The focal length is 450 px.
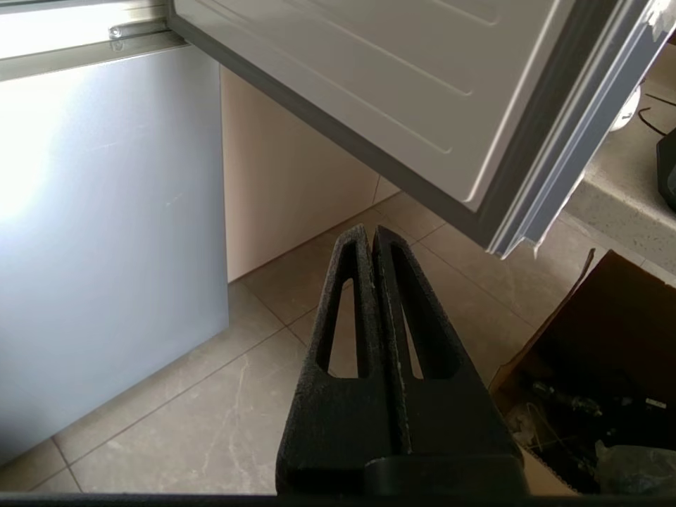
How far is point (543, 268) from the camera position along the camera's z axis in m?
1.428

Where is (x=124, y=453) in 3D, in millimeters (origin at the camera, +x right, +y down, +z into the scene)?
(-439, 412, 921)

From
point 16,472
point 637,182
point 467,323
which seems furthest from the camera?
point 467,323

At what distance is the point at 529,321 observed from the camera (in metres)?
1.289

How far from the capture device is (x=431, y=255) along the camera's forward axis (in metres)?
1.428

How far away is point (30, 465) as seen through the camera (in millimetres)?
891

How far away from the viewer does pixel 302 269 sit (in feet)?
4.223

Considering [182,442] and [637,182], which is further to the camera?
[182,442]

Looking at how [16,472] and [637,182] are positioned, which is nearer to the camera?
[637,182]

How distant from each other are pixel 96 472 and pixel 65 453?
0.269 feet

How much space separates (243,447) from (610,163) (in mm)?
850

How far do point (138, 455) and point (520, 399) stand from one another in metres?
0.852

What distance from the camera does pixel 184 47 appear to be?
633mm

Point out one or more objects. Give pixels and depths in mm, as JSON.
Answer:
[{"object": "speckled countertop", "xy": [654, 246], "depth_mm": 391}]

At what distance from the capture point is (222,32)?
1.663 feet

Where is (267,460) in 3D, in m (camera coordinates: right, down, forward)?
(-0.147, 0.431, 0.936)

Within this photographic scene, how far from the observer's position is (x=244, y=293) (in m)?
1.213

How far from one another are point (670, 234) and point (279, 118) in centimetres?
77.3
